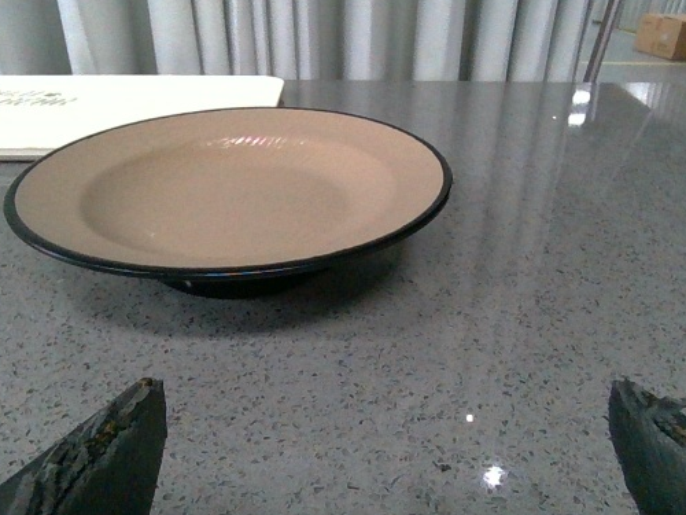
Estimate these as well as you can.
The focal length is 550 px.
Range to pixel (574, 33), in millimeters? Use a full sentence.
The depth of pixel (574, 33) is 704 millimeters.

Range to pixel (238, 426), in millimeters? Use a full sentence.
The depth of pixel (238, 426) is 197 millimeters.

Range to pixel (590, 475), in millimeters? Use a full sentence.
The depth of pixel (590, 475) is 181 millimeters.

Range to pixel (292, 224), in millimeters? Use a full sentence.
The depth of pixel (292, 224) is 304 millimeters.

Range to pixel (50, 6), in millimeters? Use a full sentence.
The depth of pixel (50, 6) is 696 millimeters.

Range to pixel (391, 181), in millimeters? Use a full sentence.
The depth of pixel (391, 181) is 305 millimeters.

